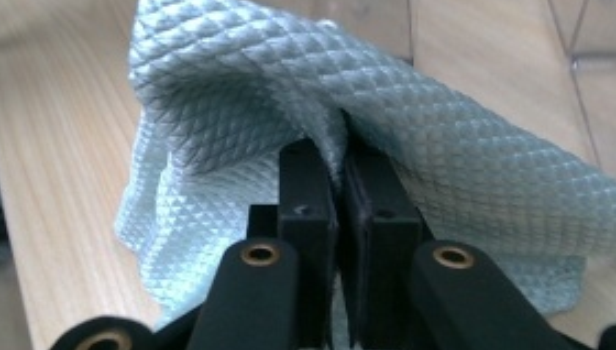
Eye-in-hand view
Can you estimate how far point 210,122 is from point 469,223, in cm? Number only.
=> 5.7
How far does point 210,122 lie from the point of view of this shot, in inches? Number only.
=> 3.7
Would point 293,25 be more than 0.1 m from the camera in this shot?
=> No.
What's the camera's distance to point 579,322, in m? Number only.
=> 0.112
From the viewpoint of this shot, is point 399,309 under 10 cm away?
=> Yes.
